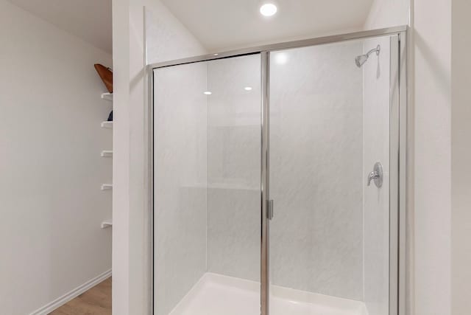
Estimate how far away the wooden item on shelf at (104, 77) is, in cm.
235.0
